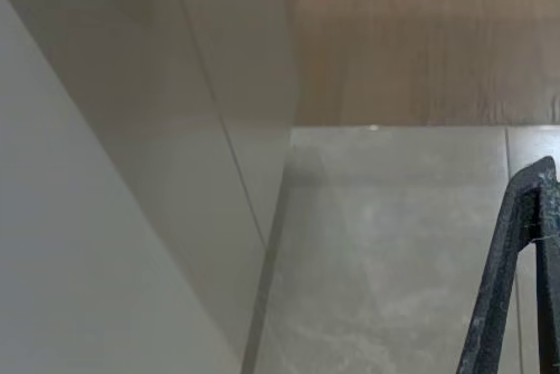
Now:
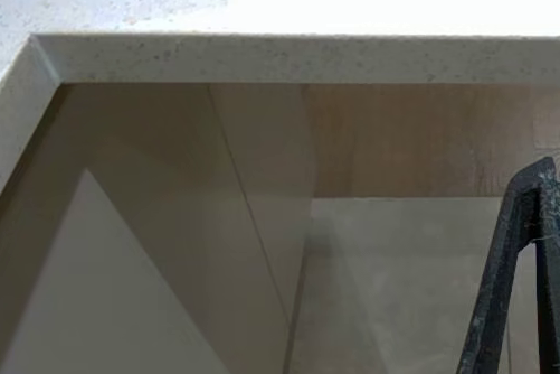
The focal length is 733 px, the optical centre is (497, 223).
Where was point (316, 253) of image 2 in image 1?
[299, 182]
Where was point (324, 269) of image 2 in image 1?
[309, 199]
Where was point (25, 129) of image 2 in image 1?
out of view
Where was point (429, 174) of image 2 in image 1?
[427, 103]
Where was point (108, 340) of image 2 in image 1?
out of view
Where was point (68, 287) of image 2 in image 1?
out of view
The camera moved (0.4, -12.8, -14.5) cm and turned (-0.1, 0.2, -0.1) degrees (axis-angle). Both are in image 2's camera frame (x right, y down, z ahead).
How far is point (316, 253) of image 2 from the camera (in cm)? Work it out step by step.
In image 1: (299, 182)
Lens distortion: small
Without the rotation = (299, 182) rotated by (0.1, -0.2, 0.1) degrees = (296, 180)
Shift in y = 180 - 253 = -73 px
Pixels from centre = 180 - 223 = -43 px
Depth = (focal length * move down - pixels from centre * move ahead) / shift = (733 * (-12.8) - (-43) * (-14.5)) / (-73) = (-9382.4 - 623.5) / (-73) = -10005.9 / (-73) = 137.1 cm
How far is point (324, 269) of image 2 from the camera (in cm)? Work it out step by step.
In image 1: (309, 199)
Lens distortion: small
Without the rotation = (309, 199) rotated by (0.1, -0.2, 0.1) degrees = (306, 197)
Shift in y = 197 - 269 = -72 px
Pixels from centre = 197 - 223 = -26 px
Depth = (focal length * move down - pixels from centre * move ahead) / shift = (733 * (-12.8) - (-26) * (-14.5)) / (-72) = (-9382.4 - 377) / (-72) = -9759.4 / (-72) = 135.5 cm
